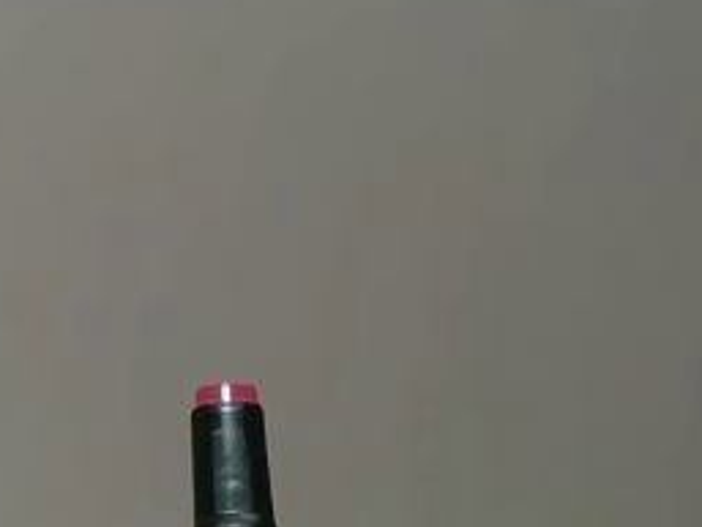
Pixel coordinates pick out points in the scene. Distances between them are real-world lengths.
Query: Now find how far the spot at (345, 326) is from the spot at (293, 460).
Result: 2.1 in
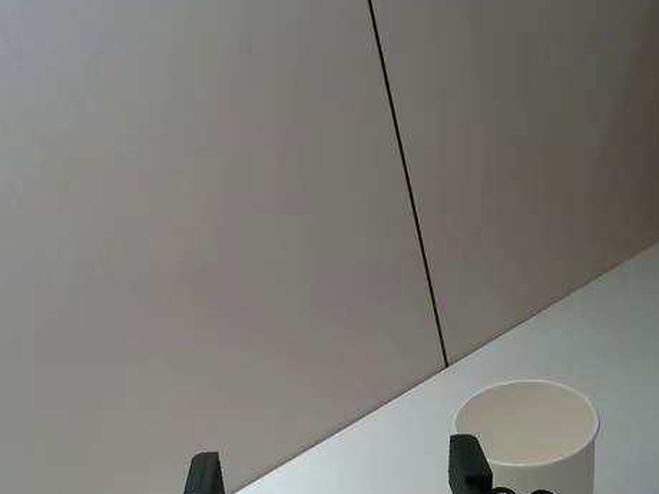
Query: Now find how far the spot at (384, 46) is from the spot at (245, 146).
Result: 6.6 in
